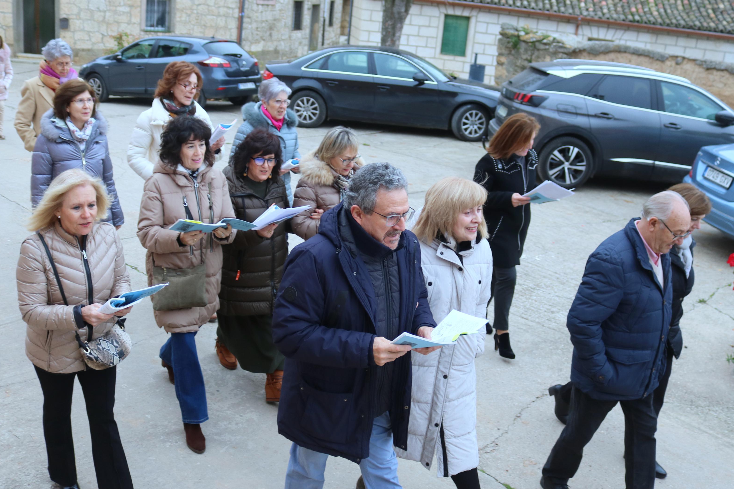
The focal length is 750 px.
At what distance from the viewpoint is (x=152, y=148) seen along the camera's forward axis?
5.36 meters

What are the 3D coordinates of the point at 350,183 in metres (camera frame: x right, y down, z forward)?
(-0.07, -0.25, 3.04)

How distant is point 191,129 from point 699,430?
3787mm

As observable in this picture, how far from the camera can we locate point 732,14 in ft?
89.1

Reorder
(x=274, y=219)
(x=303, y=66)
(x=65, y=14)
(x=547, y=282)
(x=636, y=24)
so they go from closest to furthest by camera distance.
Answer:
(x=274, y=219), (x=547, y=282), (x=303, y=66), (x=65, y=14), (x=636, y=24)

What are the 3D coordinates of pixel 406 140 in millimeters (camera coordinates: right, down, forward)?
(708, -1888, 13517)

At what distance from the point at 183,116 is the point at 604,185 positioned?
8.89m

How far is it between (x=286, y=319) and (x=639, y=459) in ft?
6.89

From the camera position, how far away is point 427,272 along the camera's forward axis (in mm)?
3471

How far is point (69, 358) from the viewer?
3.22m

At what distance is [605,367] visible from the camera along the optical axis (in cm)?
364

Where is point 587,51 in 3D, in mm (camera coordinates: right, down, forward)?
(5155, -4534, 17420)

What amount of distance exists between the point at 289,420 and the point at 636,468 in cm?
190

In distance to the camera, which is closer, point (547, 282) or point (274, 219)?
point (274, 219)

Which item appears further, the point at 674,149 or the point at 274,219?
the point at 674,149

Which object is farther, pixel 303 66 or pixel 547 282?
pixel 303 66

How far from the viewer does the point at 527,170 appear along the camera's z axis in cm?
541

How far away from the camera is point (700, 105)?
35.5 feet

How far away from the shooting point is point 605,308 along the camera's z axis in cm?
358

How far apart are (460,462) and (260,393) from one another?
1819 millimetres

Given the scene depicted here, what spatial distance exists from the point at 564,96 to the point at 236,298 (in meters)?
7.72

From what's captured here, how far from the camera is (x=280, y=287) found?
3.00m

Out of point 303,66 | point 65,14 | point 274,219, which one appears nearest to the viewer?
point 274,219
